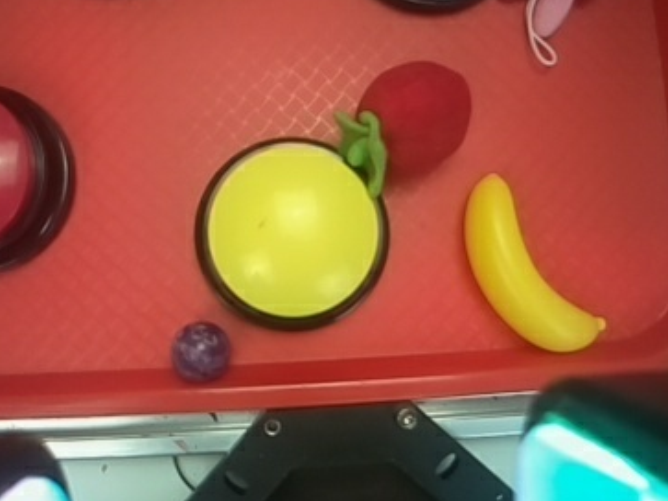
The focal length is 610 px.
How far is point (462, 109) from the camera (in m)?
0.255
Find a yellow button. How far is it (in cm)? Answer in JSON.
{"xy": [289, 229], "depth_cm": 25.0}
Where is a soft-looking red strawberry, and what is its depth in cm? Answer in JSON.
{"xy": [418, 116], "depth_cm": 24.5}
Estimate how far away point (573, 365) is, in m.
0.274
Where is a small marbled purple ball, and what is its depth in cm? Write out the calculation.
Location: (201, 350)
Opposite edges: (201, 321), (201, 382)
Size in pixels = 382 − 321 = 61 px
True size ≈ 2.7 cm
Distance = focal length × true size ÷ size in pixels = 610 × 2.7 ÷ 61 = 27.0 cm
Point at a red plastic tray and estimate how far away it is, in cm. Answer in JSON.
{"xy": [628, 170], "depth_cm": 29.3}
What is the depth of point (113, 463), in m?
0.279
